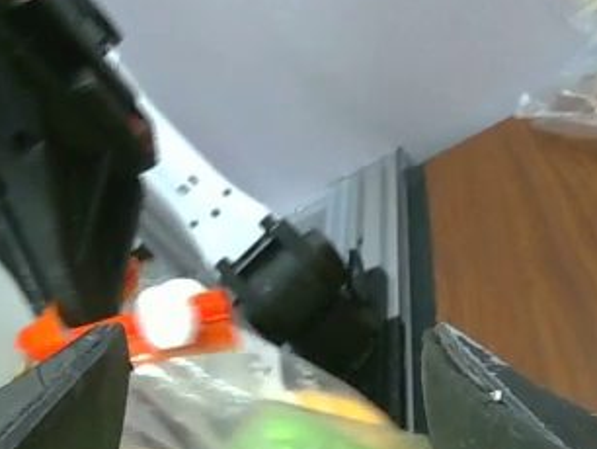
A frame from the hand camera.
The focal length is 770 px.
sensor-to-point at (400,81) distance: 32 inches
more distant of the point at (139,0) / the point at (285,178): the point at (285,178)
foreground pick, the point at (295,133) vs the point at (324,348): the point at (324,348)
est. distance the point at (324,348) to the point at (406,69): 13 inches
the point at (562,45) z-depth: 30 inches
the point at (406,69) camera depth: 32 inches
